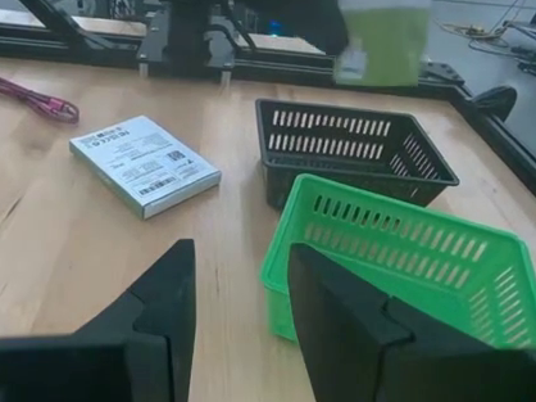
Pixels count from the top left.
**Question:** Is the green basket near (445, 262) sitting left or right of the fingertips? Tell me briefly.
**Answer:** Confirmed: right.

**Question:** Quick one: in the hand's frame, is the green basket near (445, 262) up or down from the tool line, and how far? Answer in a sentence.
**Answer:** Move 0.087 meters down.

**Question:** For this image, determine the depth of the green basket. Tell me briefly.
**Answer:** 0.293 meters or so.

